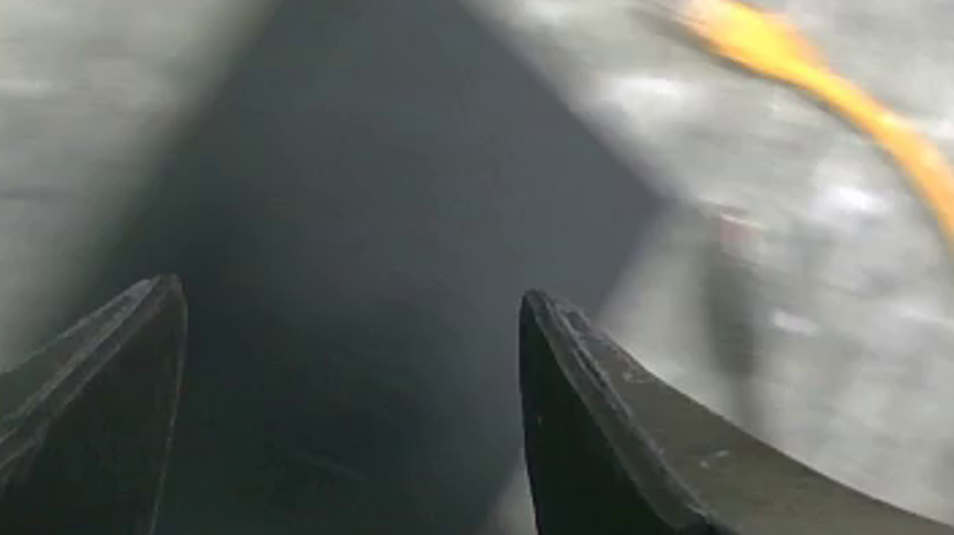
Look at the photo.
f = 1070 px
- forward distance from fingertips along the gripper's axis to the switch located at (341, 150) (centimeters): 4.7
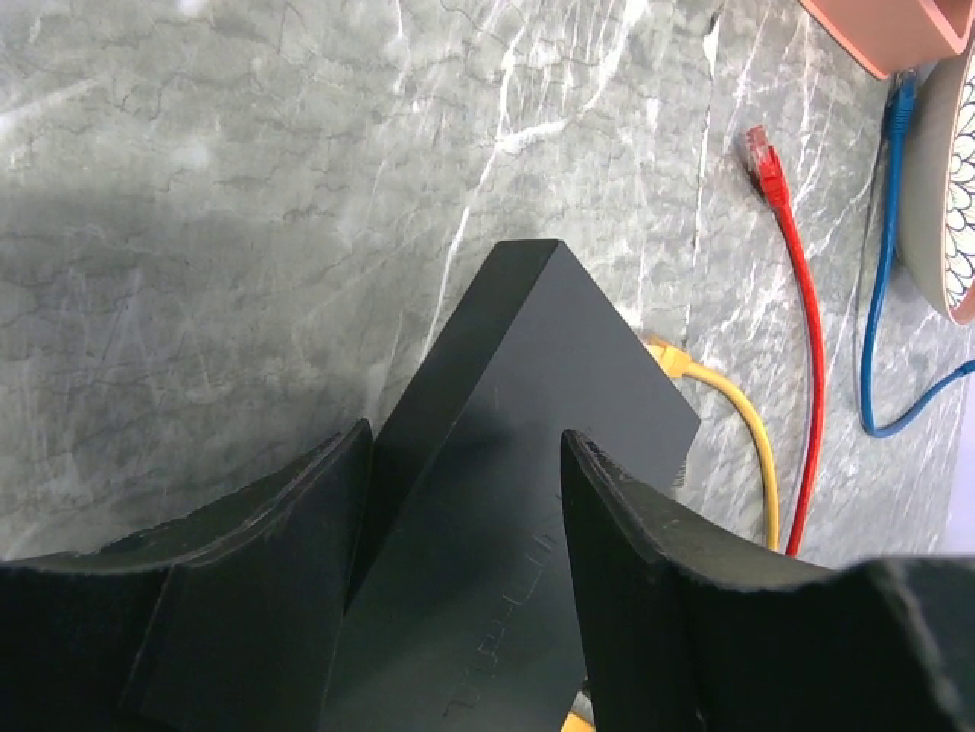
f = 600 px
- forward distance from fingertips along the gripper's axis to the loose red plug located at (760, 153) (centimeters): 15.3
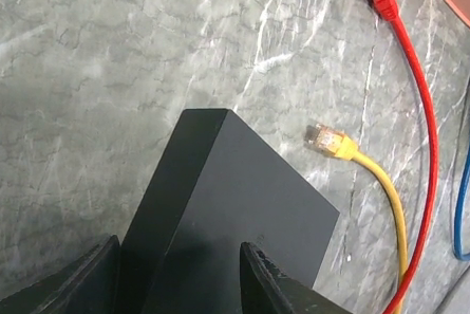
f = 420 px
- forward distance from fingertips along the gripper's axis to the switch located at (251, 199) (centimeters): 2.4
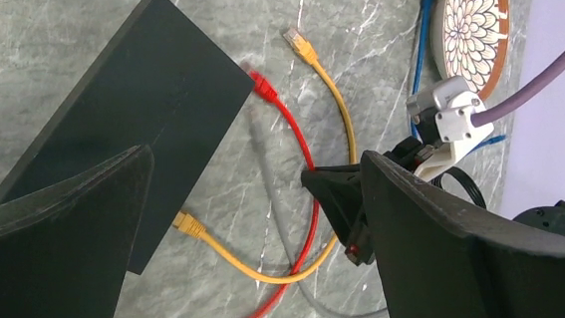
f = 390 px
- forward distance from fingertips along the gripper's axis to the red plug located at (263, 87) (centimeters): 14.2
